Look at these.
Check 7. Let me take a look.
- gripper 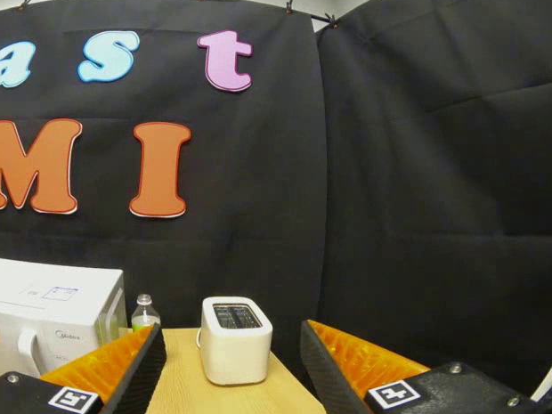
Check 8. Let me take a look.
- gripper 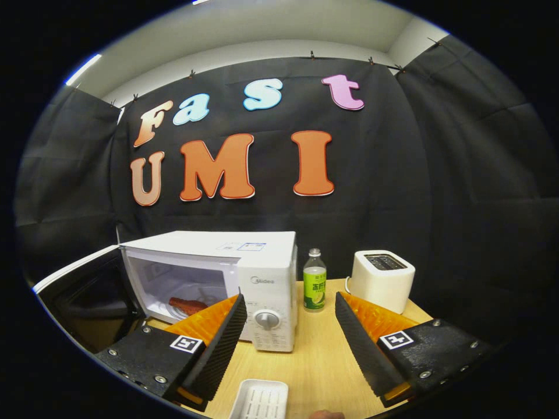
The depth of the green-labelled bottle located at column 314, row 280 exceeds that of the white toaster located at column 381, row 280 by 3.9 in.
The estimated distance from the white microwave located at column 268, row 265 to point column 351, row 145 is 28.2 in.
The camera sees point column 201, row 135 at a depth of 31.3 in.
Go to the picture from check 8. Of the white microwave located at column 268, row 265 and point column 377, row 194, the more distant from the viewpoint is point column 377, row 194.
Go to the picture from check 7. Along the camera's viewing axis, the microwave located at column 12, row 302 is 10.7 in out.
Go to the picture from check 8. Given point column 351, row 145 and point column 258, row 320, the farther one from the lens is point column 351, row 145.
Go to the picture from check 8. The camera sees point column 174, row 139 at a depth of 31.9 in.
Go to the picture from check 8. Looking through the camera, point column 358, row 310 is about 4.1 in away.
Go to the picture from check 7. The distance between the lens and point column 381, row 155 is 34.3 in.
